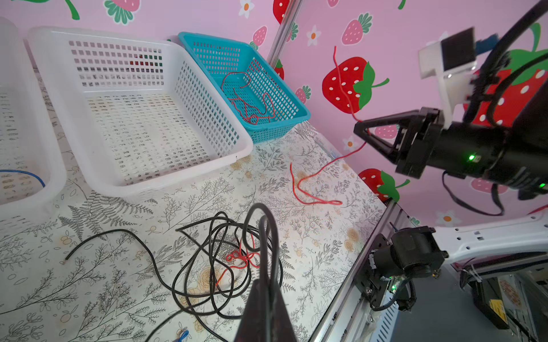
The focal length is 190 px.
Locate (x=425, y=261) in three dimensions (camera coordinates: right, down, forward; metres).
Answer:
(0.315, 0.151, 0.378)

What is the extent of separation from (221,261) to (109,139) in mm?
311

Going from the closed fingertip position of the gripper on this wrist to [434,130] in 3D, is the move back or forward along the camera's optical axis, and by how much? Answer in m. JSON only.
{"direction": "forward", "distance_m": 0.118}

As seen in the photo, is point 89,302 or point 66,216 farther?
point 66,216

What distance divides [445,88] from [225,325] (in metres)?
0.415

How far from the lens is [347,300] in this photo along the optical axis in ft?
1.349

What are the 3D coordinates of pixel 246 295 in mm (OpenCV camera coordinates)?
(-34, 189, 335)

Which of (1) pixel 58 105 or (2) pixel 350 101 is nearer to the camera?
(1) pixel 58 105

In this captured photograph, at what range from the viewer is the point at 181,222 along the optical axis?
353mm

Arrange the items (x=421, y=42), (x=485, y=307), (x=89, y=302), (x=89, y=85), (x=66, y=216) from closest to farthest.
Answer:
1. (x=89, y=302)
2. (x=66, y=216)
3. (x=89, y=85)
4. (x=421, y=42)
5. (x=485, y=307)

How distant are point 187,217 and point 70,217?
0.167 m

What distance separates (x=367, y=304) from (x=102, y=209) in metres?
0.551

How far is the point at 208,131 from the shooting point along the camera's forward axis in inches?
18.04

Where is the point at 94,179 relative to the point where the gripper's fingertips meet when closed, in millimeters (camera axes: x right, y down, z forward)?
(-208, -51, 138)

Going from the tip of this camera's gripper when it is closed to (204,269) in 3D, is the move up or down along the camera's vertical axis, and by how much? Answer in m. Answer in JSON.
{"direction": "down", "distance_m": 0.093}

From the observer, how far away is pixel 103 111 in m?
0.401

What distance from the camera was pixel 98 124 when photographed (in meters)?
0.380

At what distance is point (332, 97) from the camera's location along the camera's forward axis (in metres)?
0.736

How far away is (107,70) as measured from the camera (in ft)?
1.349

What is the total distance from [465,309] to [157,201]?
0.855 meters

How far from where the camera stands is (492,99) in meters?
0.196

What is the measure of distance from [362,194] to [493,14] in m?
0.486

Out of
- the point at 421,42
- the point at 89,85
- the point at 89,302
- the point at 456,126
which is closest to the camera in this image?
the point at 456,126

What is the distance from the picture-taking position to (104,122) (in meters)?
0.387

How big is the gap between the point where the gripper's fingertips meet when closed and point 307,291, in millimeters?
344

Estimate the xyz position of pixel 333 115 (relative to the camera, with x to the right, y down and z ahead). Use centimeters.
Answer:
(26.7, -23.6, 75.7)

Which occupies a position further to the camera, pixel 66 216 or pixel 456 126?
pixel 66 216
